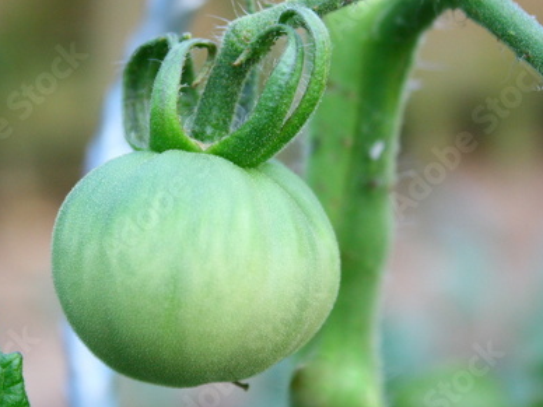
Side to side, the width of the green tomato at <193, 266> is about 0.050 m.
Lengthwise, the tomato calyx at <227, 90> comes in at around 0.038 m.
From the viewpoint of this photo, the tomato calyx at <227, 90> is 0.253 m away.
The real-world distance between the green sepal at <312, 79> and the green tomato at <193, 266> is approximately 0.039 m.
